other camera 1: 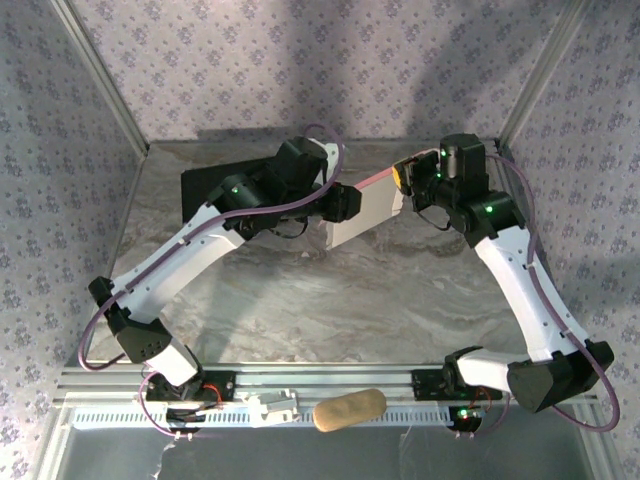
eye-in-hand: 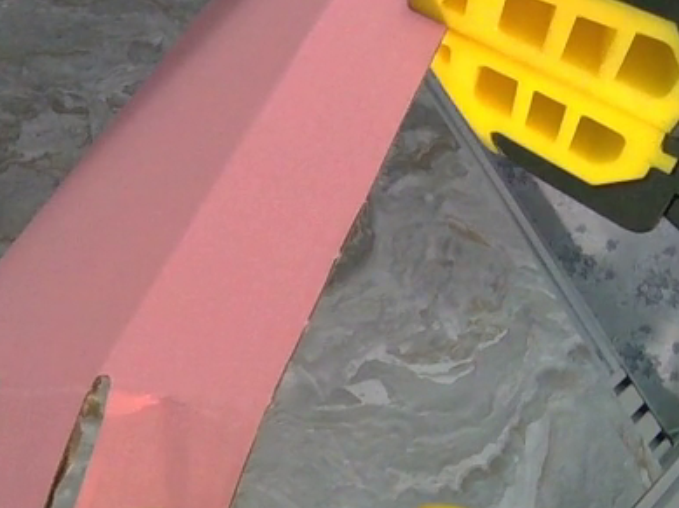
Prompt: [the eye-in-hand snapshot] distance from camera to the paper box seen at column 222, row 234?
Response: 11.7 cm

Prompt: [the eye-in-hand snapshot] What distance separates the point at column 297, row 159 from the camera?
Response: 12.6 cm

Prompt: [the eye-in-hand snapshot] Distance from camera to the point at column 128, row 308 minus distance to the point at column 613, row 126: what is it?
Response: -2.4 cm

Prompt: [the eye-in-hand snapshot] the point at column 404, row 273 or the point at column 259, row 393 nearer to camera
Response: The point at column 259, row 393

